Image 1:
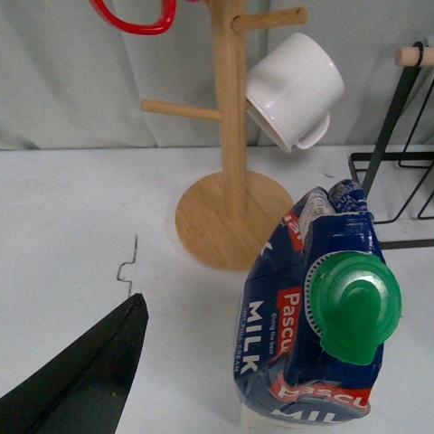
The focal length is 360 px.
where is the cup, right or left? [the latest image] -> right
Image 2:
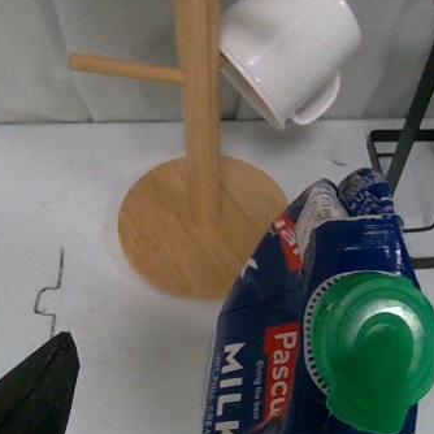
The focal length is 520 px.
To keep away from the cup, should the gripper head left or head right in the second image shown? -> left
